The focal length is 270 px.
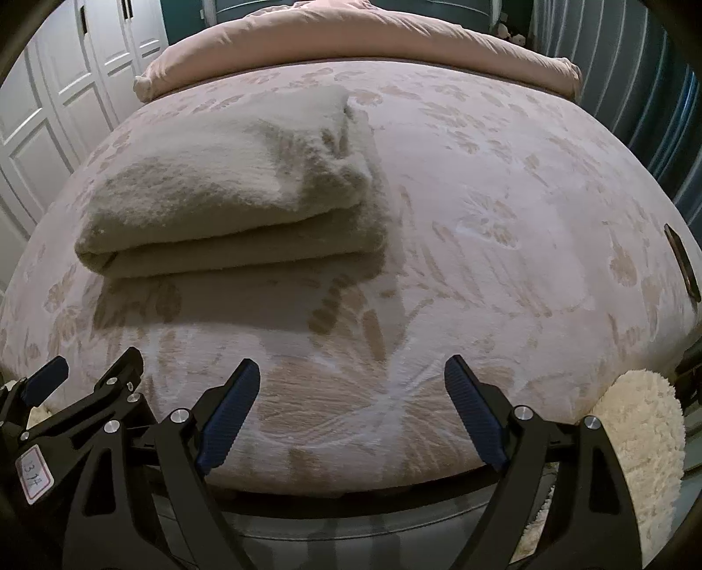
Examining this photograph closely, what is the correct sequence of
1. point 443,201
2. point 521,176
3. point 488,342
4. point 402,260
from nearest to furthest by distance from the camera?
1. point 488,342
2. point 402,260
3. point 443,201
4. point 521,176

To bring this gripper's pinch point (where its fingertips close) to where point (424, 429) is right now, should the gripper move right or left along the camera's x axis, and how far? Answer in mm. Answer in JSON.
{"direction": "right", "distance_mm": 39}

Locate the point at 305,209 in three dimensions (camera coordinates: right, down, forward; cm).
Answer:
(-2.4, -4.0, 13.6)

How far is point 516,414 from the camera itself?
67mm

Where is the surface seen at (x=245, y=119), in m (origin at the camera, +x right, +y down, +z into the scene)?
(-0.090, -0.142, 0.183)

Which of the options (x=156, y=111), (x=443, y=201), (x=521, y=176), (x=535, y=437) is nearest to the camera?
(x=535, y=437)

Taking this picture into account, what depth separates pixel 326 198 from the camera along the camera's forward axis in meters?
0.131

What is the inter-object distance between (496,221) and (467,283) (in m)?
0.078

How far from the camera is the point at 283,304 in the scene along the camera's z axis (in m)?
0.160

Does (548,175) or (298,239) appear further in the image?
(548,175)

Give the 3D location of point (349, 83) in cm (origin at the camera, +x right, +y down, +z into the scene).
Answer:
(-0.2, -39.8, 41.6)

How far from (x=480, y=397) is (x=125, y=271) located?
0.243 m

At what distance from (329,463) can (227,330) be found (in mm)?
99

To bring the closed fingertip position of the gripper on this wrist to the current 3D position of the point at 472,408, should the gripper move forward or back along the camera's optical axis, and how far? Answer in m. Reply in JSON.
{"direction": "back", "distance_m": 0.045}

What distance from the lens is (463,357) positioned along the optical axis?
5.62 inches

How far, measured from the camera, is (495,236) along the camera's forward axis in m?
0.190

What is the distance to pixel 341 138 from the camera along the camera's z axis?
152mm

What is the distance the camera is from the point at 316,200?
0.432 ft

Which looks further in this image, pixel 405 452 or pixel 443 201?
pixel 443 201

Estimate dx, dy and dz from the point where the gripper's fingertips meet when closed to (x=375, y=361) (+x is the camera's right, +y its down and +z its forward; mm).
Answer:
(13, 6, 14)

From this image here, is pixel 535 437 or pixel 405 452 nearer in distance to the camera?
pixel 535 437

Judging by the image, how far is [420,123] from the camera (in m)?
0.306

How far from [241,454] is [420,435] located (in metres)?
0.100

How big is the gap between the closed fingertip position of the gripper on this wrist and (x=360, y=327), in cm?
2.8

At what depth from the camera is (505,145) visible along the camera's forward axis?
288mm

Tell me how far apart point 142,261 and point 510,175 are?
362 millimetres

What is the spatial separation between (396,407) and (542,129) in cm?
56.7
